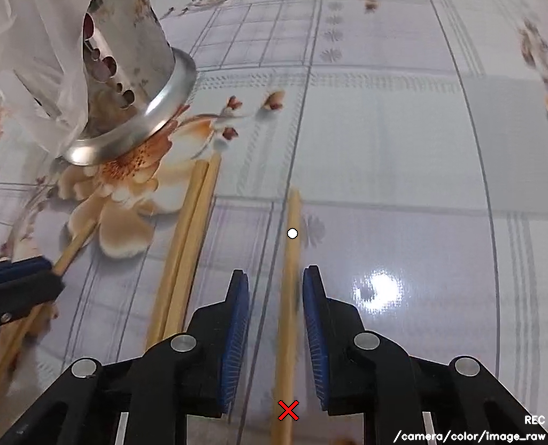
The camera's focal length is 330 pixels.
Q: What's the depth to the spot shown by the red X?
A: about 10.9 centimeters
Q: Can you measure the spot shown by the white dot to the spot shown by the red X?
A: about 7.4 centimeters
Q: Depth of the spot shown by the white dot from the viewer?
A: about 14.2 centimeters
